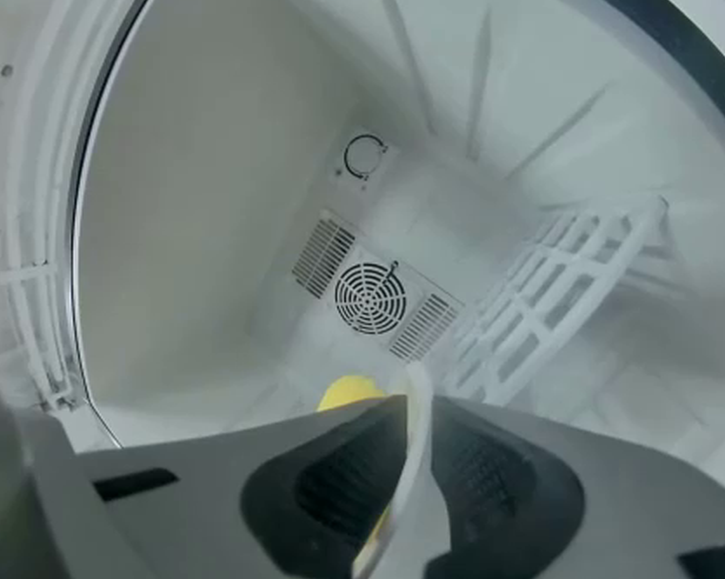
1. How much distance separates the camera from the point at 258,284?
336mm
2. Pick the farther one: the point at 228,263 or the point at 604,112.
The point at 228,263
3. Measure the straight-line distance from the point at 604,112 to the point at 411,155.
207mm
4. Guess how far the point at 574,89 is from the lens.
50mm
5. Do you think the point at 463,239 or the point at 480,364 is closer to the camera?
The point at 480,364
